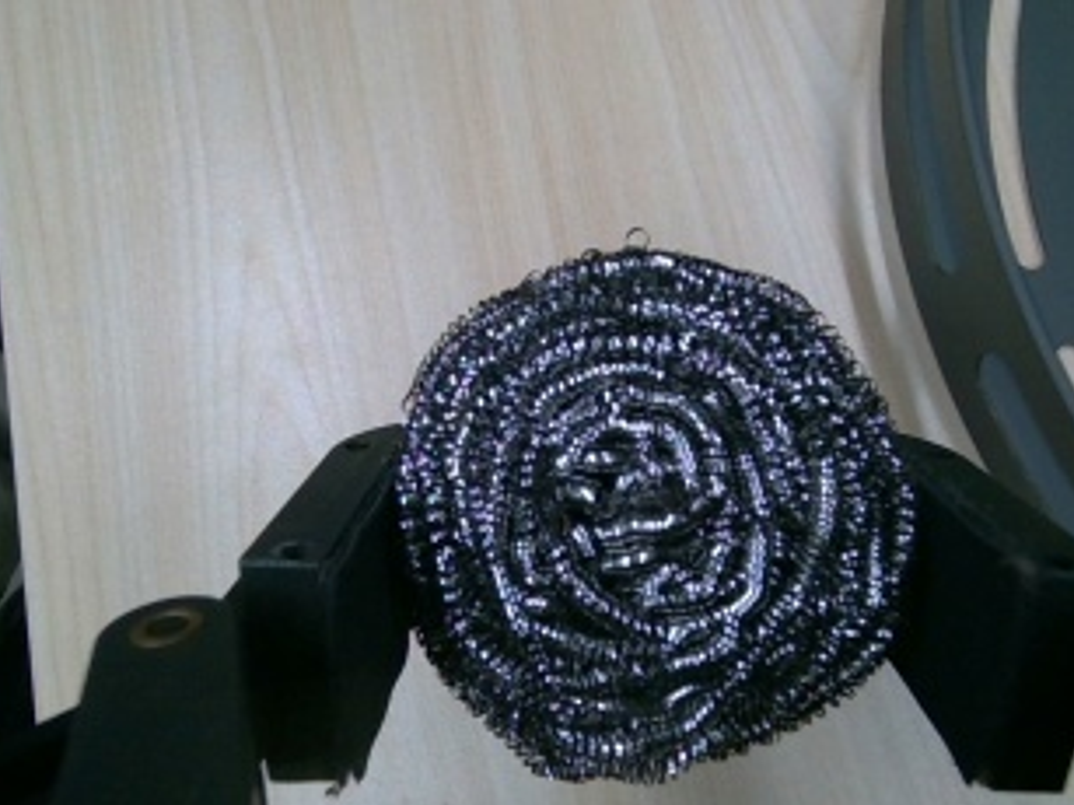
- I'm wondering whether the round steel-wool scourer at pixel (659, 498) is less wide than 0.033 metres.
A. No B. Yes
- A.
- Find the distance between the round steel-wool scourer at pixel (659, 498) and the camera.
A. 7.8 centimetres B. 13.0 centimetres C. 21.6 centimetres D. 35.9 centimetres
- A.
